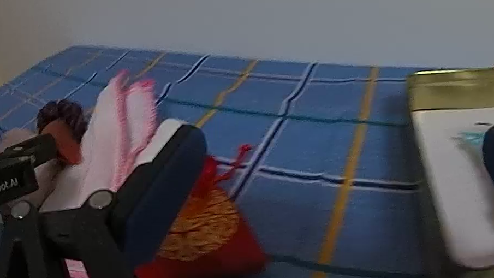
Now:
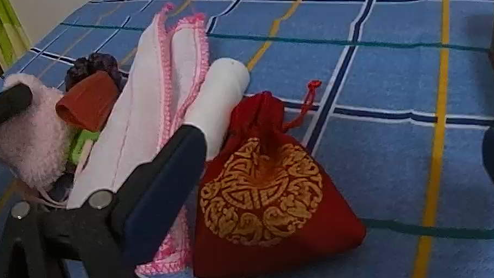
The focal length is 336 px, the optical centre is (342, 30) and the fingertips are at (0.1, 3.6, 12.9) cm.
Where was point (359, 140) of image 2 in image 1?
[276, 194]
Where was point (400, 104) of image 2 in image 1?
[314, 168]
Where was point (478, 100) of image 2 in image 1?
[383, 167]
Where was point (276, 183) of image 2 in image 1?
[199, 215]
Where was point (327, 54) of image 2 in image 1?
[260, 124]
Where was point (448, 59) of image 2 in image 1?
[364, 133]
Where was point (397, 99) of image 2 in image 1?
[313, 163]
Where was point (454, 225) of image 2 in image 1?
[348, 265]
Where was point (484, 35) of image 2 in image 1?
[400, 113]
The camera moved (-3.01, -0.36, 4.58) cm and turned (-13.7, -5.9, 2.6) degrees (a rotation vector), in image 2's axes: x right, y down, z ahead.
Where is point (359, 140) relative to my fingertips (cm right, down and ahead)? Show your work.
Match in image 1: (276, 194)
Lens distortion: too large to triangulate
Depth by eye: about 19.7 cm
Right of the camera: about 1.1 cm
Down from the camera: about 6.7 cm
Offset = (right, down, depth) - fingertips = (1.1, 6.7, 19.7) - (0.1, 3.6, 12.9) = (1.0, 3.1, 6.8) cm
Between the fingers? no
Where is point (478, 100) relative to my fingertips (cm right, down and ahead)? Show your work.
Match in image 1: (383, 167)
Lens distortion: too large to triangulate
Depth by eye: about 20.9 cm
Right of the camera: about 9.1 cm
Down from the camera: about 4.7 cm
Offset = (right, down, depth) - fingertips = (9.1, 4.7, 20.9) - (0.1, 3.6, 12.9) = (9.0, 1.1, 8.0) cm
Between the fingers? no
